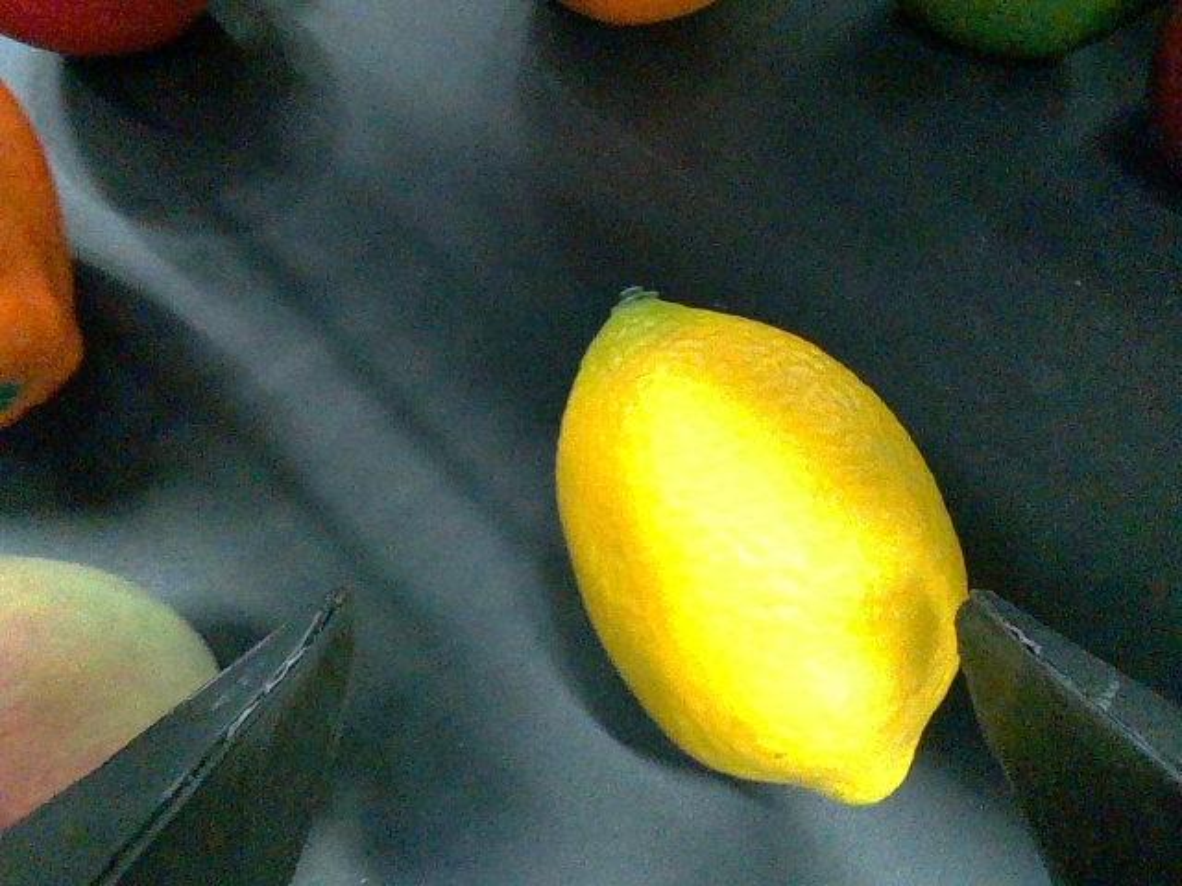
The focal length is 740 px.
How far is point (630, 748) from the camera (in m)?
0.15
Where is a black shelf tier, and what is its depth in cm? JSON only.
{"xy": [372, 370], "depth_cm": 18.4}
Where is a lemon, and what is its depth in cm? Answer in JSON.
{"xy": [758, 543], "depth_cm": 10.5}
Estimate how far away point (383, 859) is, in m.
0.14
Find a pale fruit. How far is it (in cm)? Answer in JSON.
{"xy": [74, 685], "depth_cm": 10.4}
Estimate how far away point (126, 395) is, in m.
0.18
